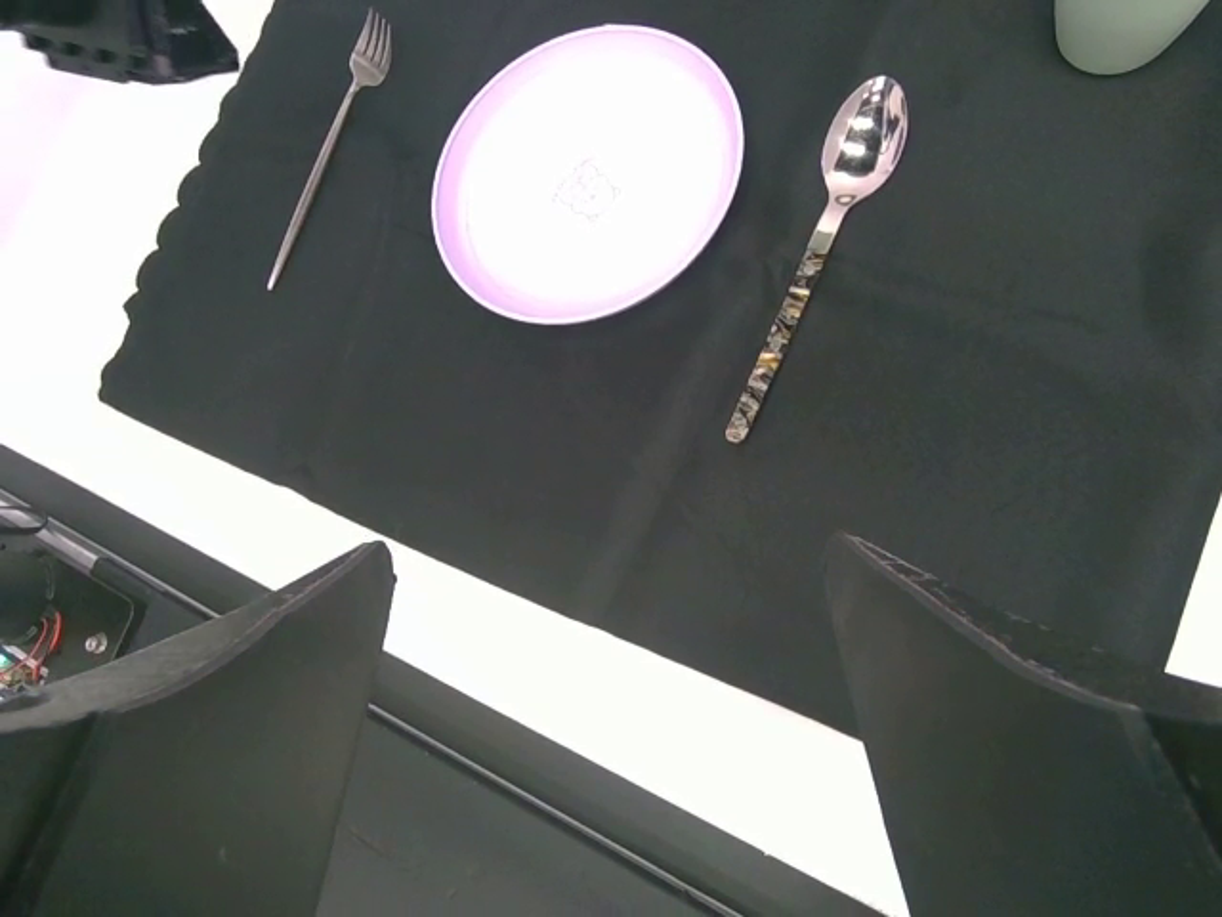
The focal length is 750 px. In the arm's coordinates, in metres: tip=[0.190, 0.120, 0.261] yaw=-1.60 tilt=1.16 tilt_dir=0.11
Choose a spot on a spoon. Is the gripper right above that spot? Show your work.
Spoon: pixel (867, 134)
Going straight down, the gripper lands at: (762, 619)
Offset right in the picture ≈ 0.073 m
Offset up in the picture ≈ 0.253 m
Picture right, in the arm's axes = (cos(yaw), sin(yaw)) = (cos(-1.60), sin(-1.60)) = (-0.029, -1.000)
Picture up, in the arm's axes = (-sin(yaw), cos(yaw)) = (1.000, -0.029)
Move = offset right * picture right + offset up * picture up = 0.073 * (-0.029, -1.000) + 0.253 * (1.000, -0.029) = (0.251, -0.080) m
Goal = tip + move = (0.190, 0.120) + (0.251, -0.080) = (0.441, 0.040) m
Distance to move = sqrt(0.251^2 + (-0.080)^2) = 0.263 m
Lined up (within 0.02 m)? 0.263 >= 0.02, so no
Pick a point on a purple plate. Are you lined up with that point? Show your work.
Purple plate: pixel (587, 170)
Going straight down, the gripper lands at: (762, 619)
Offset right in the picture ≈ -0.094 m
Offset up in the picture ≈ 0.278 m
Picture right, in the arm's axes = (cos(yaw), sin(yaw)) = (cos(-1.60), sin(-1.60)) = (-0.029, -1.000)
Picture up, in the arm's axes = (-sin(yaw), cos(yaw)) = (1.000, -0.029)
Move = offset right * picture right + offset up * picture up = -0.094 * (-0.029, -1.000) + 0.278 * (1.000, -0.029) = (0.281, 0.086) m
Goal = tip + move = (0.190, 0.120) + (0.281, 0.086) = (0.471, 0.206) m
Distance to move = sqrt(0.281^2 + 0.086^2) = 0.294 m
Lined up (within 0.02 m)? 0.294 >= 0.02, so no
